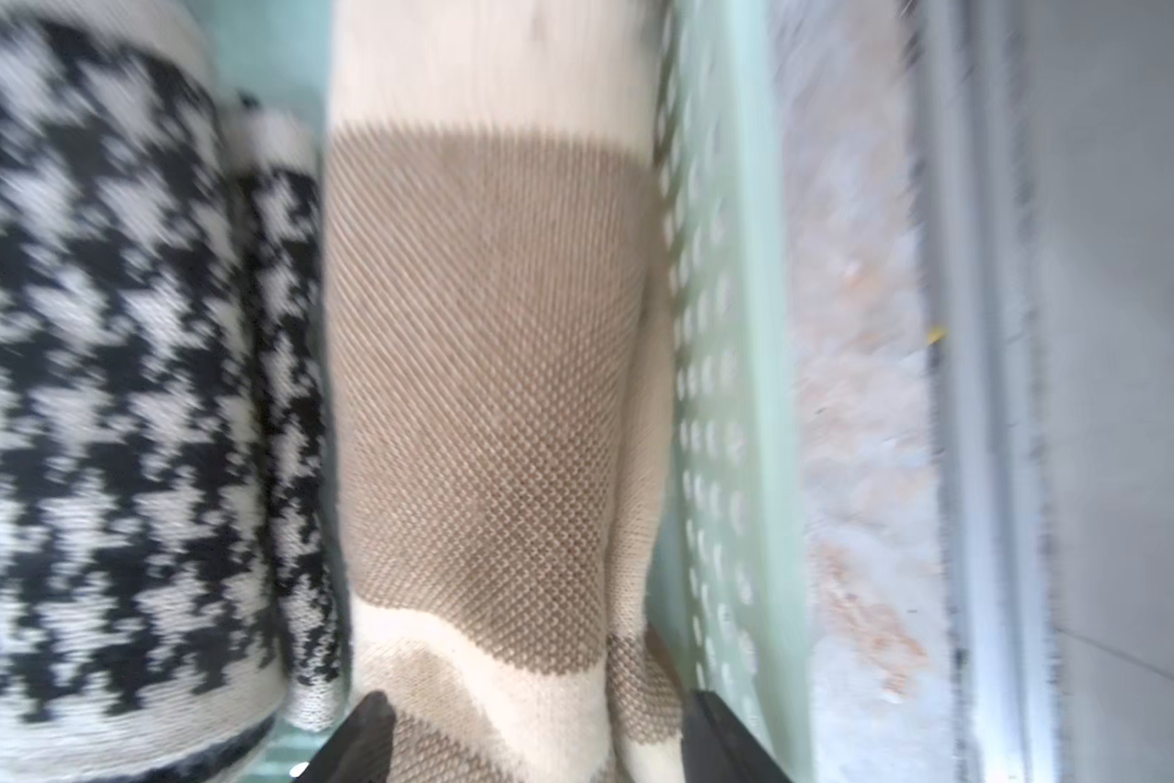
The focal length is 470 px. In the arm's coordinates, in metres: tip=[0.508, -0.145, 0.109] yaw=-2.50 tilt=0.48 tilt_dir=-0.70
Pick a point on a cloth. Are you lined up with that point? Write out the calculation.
Cloth: at (494, 208)
Spot straight below the gripper: (554, 658)
Error right in the picture ≈ -0.016 m
Error up in the picture ≈ 0.102 m
Picture right, in the arm's axes = (cos(yaw), sin(yaw)) = (cos(-2.50), sin(-2.50)) = (-0.801, -0.598)
Picture up, in the arm's axes = (-sin(yaw), cos(yaw)) = (0.598, -0.801)
Move = error right × picture right + error up × picture up = -0.016 × (-0.801, -0.598) + 0.102 × (0.598, -0.801) = (0.074, -0.072) m
New position = tip + move = (0.508, -0.145) + (0.074, -0.072) = (0.582, -0.217) m
Distance to move = √(0.074² + (-0.072)²) = 0.103 m
Lined up (within 0.02 m)? 0.103 ≥ 0.02, so no
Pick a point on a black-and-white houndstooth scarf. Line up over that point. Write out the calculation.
Black-and-white houndstooth scarf: at (124, 471)
Spot straight below the gripper: (554, 658)
Error right in the picture ≈ -0.121 m
Error up in the picture ≈ 0.040 m
Picture right, in the arm's axes = (cos(yaw), sin(yaw)) = (cos(-2.50), sin(-2.50)) = (-0.801, -0.598)
Picture up, in the arm's axes = (-sin(yaw), cos(yaw)) = (0.598, -0.801)
Move = error right × picture right + error up × picture up = -0.121 × (-0.801, -0.598) + 0.040 × (0.598, -0.801) = (0.121, 0.040) m
New position = tip + move = (0.508, -0.145) + (0.121, 0.040) = (0.629, -0.105) m
Distance to move = √(0.121² + 0.040²) = 0.127 m
Already lined up (within 0.02 m)? 0.127 ≥ 0.02, so no
